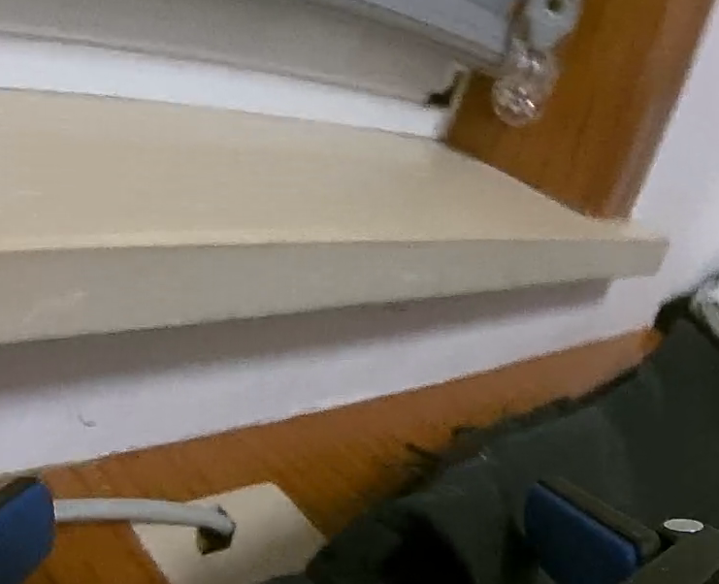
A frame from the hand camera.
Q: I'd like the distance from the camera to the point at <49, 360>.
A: 22.0 centimetres
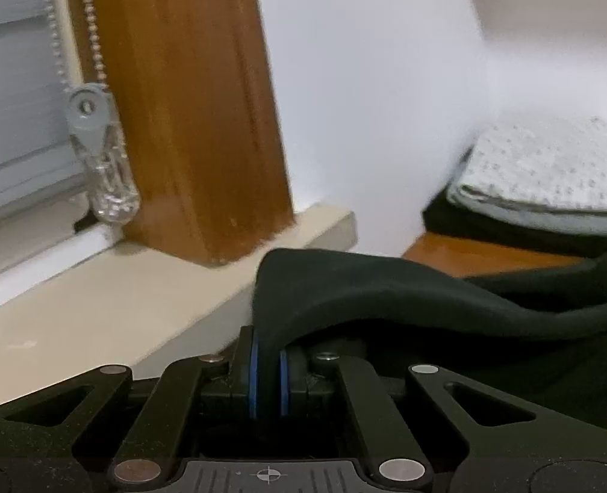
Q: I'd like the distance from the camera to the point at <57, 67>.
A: 22.8 centimetres
